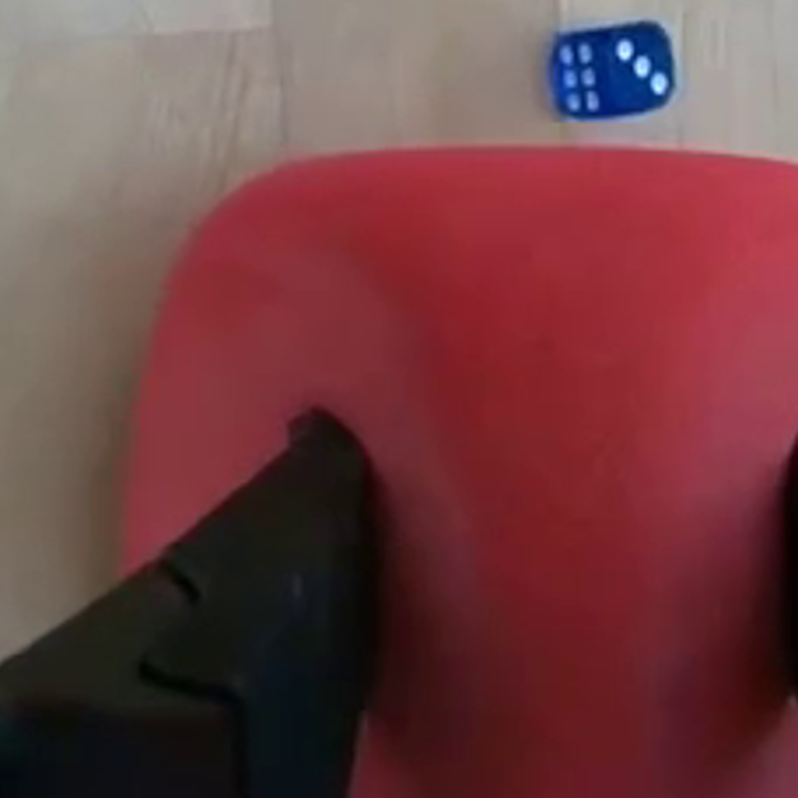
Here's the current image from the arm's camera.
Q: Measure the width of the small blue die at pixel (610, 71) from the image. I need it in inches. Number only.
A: 0.5
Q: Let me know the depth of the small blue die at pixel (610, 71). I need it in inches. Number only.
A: 6.4
